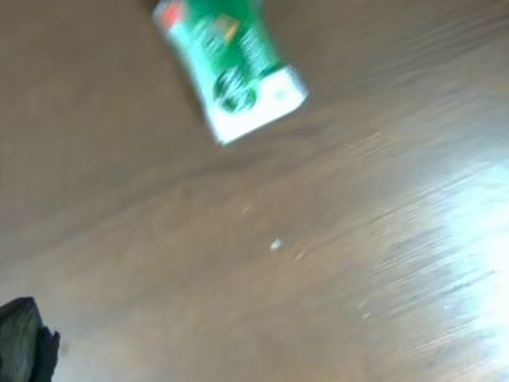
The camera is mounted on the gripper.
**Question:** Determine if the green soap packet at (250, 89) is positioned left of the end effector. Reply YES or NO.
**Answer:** YES

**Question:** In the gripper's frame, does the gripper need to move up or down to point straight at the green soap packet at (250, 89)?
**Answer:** down

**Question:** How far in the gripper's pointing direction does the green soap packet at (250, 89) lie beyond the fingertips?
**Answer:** 210mm

